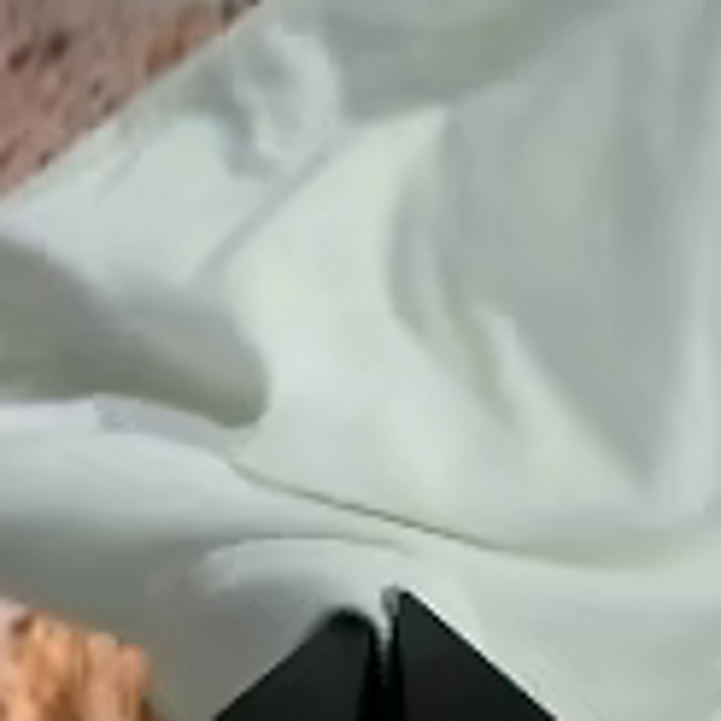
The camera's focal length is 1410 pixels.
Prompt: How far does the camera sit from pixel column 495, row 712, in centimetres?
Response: about 13.3 centimetres

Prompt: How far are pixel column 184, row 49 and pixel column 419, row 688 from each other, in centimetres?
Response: about 51.3 centimetres

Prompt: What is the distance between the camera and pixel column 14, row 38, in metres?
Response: about 0.574 metres

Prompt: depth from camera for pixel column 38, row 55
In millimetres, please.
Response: about 577 millimetres

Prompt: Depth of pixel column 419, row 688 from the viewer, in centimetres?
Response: about 14.2 centimetres

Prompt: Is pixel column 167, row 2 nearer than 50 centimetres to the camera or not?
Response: no

